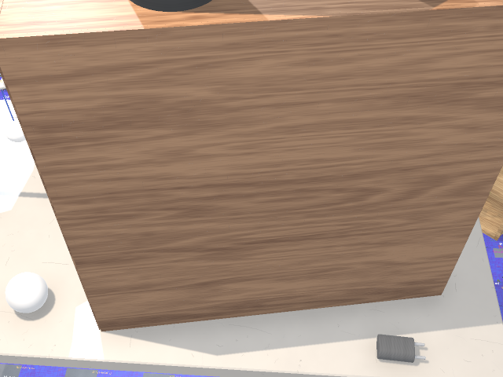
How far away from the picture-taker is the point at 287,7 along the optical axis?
0.510 meters

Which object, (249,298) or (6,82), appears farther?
(249,298)

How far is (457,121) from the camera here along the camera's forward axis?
61.5 cm

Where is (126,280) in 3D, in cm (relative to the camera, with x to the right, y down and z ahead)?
(-15.7, 11.5, 76.0)

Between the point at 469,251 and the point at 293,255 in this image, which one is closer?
the point at 293,255

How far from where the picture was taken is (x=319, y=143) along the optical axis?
61.5cm

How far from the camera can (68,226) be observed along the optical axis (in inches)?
26.21

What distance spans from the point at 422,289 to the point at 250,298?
250 mm

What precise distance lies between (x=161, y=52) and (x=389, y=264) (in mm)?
451

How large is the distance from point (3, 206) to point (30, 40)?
1.894ft

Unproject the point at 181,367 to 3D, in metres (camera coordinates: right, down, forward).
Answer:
(-0.094, 0.243, 0.823)

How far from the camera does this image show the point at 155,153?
597mm

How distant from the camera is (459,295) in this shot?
2.924ft

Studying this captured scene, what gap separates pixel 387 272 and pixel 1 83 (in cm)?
55.9

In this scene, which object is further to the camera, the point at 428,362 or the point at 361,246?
the point at 428,362

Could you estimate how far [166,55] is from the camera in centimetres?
51.1

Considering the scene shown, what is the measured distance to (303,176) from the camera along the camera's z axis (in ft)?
2.135

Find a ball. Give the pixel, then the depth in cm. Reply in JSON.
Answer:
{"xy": [13, 130], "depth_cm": 81.2}
